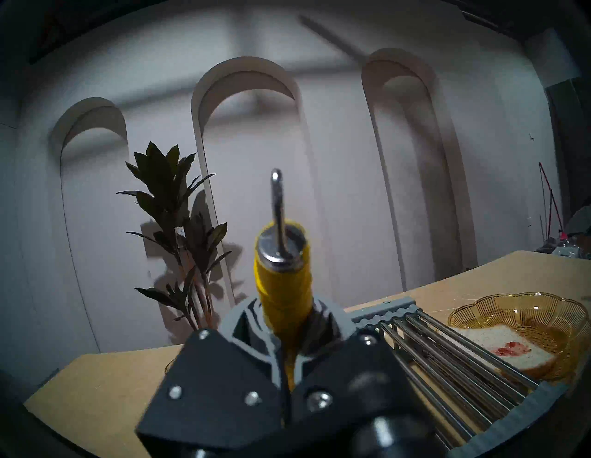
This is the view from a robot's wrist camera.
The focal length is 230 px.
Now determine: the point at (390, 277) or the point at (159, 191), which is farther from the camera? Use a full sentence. Of the point at (390, 277) and the point at (159, 191), the one with the larger depth is the point at (390, 277).
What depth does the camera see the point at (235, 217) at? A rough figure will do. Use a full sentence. The photo places the point at (235, 217) at a depth of 6 feet.
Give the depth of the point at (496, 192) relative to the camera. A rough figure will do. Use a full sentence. In this image, the depth of the point at (496, 192) is roughly 6 feet.
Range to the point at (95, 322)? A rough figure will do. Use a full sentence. The point at (95, 322) is at a depth of 5 feet.
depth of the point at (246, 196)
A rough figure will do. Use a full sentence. The z-distance from the camera to the point at (246, 196) is 6 feet.
